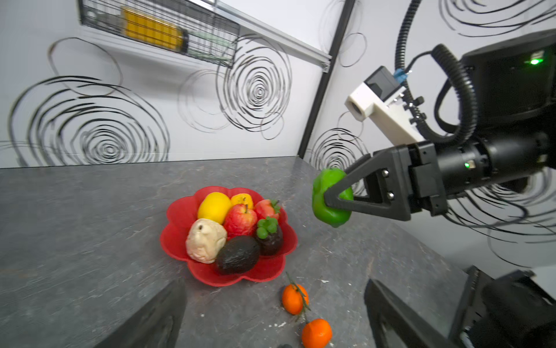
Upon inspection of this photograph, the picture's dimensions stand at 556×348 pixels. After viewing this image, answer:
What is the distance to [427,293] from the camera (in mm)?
431

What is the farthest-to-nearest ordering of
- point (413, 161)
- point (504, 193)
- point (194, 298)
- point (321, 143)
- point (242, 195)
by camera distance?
1. point (321, 143)
2. point (504, 193)
3. point (242, 195)
4. point (194, 298)
5. point (413, 161)

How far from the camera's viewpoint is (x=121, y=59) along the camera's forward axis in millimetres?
488

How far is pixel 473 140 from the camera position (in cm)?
19.3

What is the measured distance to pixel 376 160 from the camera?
191 millimetres

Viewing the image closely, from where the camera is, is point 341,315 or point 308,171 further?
point 308,171

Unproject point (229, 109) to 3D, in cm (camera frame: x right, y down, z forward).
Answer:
(-17.0, -22.8, 70.7)

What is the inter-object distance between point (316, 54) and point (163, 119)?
62.0 centimetres

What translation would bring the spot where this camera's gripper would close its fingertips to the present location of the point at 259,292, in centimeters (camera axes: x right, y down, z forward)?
(-2.8, 13.4, 23.9)

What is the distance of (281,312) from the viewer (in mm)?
315

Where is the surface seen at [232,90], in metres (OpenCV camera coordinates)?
(-0.155, -0.284, 0.682)

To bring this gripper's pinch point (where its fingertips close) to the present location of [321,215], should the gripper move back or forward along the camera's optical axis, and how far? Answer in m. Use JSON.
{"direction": "forward", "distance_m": 0.127}

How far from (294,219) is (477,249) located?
1.743ft

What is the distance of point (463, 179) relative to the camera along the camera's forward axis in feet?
0.623

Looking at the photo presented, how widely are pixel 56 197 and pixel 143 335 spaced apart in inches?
20.06

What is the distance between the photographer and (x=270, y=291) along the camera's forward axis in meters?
0.341

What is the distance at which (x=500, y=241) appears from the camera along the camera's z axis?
20.33 inches

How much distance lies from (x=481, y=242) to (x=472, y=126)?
0.607 m

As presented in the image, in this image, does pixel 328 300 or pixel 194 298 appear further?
pixel 328 300

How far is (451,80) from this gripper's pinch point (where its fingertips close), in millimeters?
201

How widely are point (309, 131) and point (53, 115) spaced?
34.00 inches

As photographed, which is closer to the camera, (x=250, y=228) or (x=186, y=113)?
(x=250, y=228)

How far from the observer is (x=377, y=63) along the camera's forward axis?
72.2 cm

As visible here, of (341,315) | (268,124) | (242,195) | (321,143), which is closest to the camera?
(341,315)

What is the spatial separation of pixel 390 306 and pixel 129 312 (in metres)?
0.332

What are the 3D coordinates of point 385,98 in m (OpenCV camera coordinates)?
(0.117, -0.078, 0.207)

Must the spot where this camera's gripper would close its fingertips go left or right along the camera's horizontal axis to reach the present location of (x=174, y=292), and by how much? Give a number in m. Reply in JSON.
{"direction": "left", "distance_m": 0.043}
